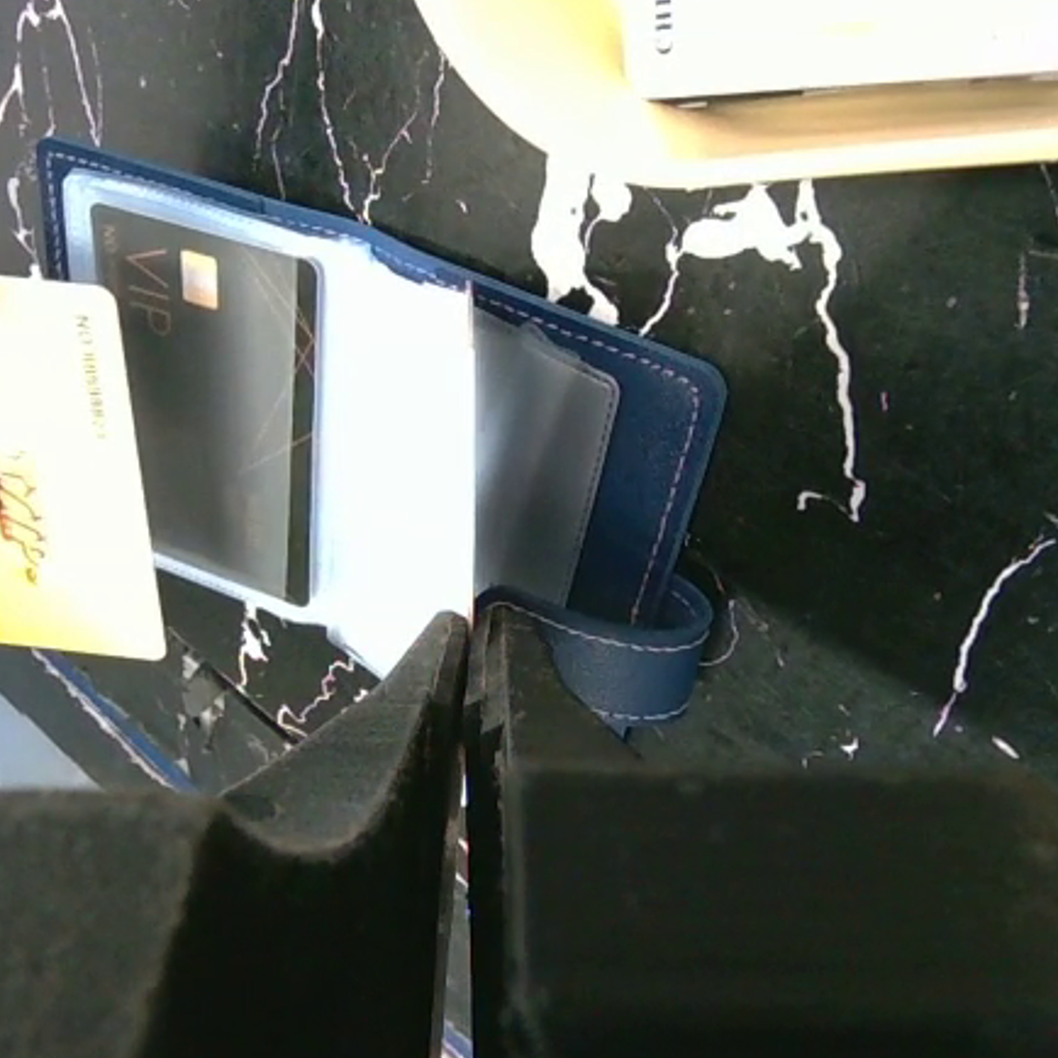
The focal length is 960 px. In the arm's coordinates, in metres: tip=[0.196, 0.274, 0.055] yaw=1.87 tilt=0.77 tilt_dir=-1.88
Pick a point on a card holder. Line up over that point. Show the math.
Card holder: at (625, 632)
Going straight down, the gripper lands at: (601, 541)
Gap right in the image ≈ 0.012 m
Gap up in the image ≈ -0.009 m
Image right, in the arm's axes = (cos(yaw), sin(yaw)) = (cos(1.87), sin(1.87)) = (-0.295, 0.956)
Image up, in the arm's axes = (-sin(yaw), cos(yaw)) = (-0.956, -0.295)
Move = gap right × image right + gap up × image up = 0.012 × (-0.295, 0.956) + (-0.009) × (-0.956, -0.295) = (0.005, 0.014) m
Target = tip + move = (0.196, 0.274) + (0.005, 0.014) = (0.201, 0.288) m
Length of the move = √(0.005² + 0.014²) = 0.015 m
Lined up before the move (within 0.02 m)? 0.015 < 0.02, so yes
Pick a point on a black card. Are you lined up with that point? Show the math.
Black card: at (218, 313)
Going straight down, the gripper lands at: (601, 541)
Gap right in the image ≈ -0.087 m
Gap up in the image ≈ 0.030 m
Image right, in the arm's axes = (cos(yaw), sin(yaw)) = (cos(1.87), sin(1.87)) = (-0.295, 0.956)
Image up, in the arm's axes = (-sin(yaw), cos(yaw)) = (-0.956, -0.295)
Move = gap right × image right + gap up × image up = -0.087 × (-0.295, 0.956) + 0.030 × (-0.956, -0.295) = (-0.003, -0.092) m
Target = tip + move = (0.196, 0.274) + (-0.003, -0.092) = (0.193, 0.182) m
Length of the move = √((-0.003)² + (-0.092)²) = 0.092 m
Lined up (within 0.02 m)? 0.092 ≥ 0.02, so no
